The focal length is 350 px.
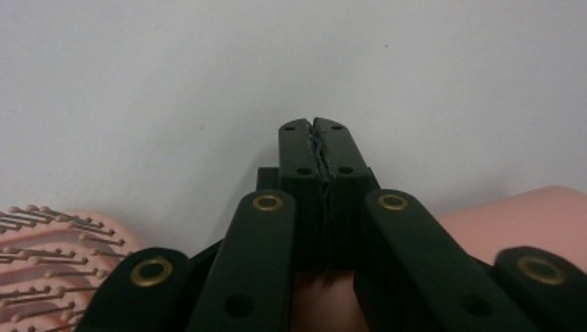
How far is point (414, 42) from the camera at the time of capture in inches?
4.80

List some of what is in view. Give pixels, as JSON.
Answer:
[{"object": "handle", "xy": [543, 227]}]

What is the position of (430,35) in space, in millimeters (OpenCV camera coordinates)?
(48, -46, 123)

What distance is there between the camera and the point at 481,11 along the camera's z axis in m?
0.125

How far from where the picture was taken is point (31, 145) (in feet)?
0.375

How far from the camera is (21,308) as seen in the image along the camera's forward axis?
0.101 meters

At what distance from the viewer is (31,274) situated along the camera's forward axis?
0.340ft

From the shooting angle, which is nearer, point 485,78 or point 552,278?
point 552,278

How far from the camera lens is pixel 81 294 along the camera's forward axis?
0.099 metres

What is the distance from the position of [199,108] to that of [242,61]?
0.075 feet

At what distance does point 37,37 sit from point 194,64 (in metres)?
0.063

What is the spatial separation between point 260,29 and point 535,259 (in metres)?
0.107

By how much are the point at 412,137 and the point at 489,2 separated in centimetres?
6.2

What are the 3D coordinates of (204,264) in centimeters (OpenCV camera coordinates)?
(-1.8, 1.9, 6.7)

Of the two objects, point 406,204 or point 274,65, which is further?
point 274,65

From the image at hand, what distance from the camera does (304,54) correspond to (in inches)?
4.78

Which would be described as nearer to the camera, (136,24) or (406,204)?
(406,204)

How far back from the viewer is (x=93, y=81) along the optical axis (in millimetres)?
120
